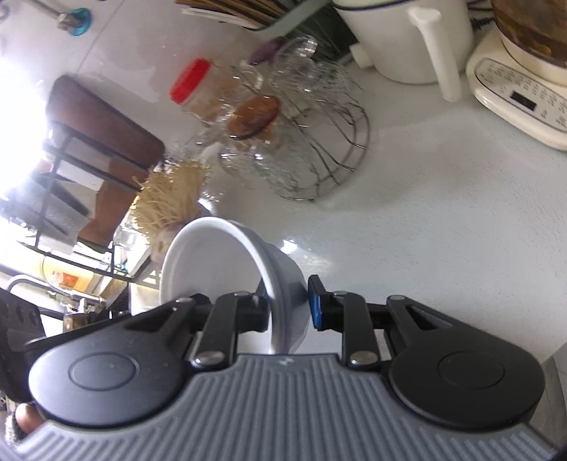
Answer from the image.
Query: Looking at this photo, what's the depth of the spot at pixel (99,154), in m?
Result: 0.385 meters
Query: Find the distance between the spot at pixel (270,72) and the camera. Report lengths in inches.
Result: 10.8 inches
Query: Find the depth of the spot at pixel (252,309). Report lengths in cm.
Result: 9.5 centimeters
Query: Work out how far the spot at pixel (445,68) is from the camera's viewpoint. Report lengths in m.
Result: 0.197 meters
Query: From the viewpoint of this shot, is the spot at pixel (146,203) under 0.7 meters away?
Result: yes
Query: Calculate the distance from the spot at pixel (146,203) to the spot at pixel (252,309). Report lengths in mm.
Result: 365 millimeters
